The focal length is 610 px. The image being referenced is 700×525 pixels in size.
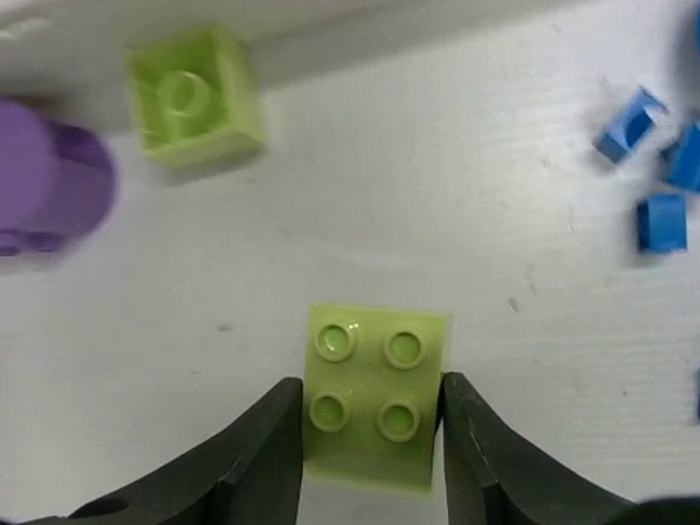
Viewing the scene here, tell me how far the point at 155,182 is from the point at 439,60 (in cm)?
10.2

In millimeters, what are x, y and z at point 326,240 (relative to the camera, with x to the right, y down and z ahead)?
(-7, -7, 199)

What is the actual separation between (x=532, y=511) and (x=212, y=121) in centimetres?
15.5

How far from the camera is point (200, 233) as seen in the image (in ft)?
0.687

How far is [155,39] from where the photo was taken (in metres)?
0.183

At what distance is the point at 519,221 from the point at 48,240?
15.5 cm

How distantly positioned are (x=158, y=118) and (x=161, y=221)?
0.037 meters

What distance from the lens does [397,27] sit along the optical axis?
19.5 cm

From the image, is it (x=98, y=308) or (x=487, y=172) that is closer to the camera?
(x=487, y=172)

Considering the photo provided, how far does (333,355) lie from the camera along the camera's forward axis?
0.135 m

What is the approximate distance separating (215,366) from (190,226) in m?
0.048

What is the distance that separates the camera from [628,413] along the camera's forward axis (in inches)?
6.88

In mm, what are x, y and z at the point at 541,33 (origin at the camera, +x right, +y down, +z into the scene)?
(58, -69, 185)

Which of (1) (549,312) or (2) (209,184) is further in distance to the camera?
(2) (209,184)

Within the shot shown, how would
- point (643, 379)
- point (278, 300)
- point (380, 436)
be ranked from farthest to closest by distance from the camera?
1. point (278, 300)
2. point (643, 379)
3. point (380, 436)

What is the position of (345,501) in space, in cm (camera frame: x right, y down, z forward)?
(-0.2, 7.8, 19.5)

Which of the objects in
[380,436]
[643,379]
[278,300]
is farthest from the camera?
[278,300]

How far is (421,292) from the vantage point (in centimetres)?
19.1

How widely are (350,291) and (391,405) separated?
0.069 m

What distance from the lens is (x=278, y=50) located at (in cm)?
20.4

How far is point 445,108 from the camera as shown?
19.1 centimetres

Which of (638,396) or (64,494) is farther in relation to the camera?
(64,494)

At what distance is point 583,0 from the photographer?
0.598ft
